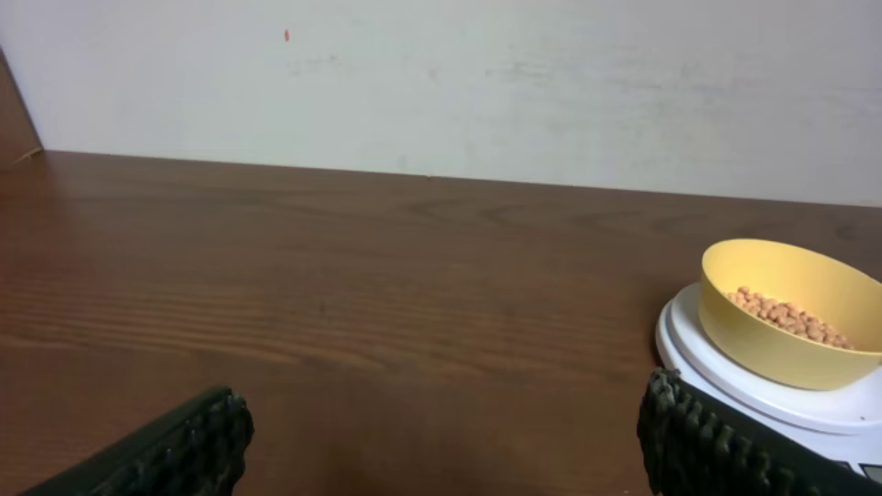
- Up-down offset from the TCP line to the white scale located at (x=828, y=419), per the wrist camera? (Unit: inches)
= down 5.2
- After a 4.4 in push forward along its pointing axis, is the end effector still shy of the smooth pale-yellow round bowl located at (x=797, y=276)?
= Yes
- On which side, left or right, of the fingers is the white scale located at (x=828, y=419)?
= right
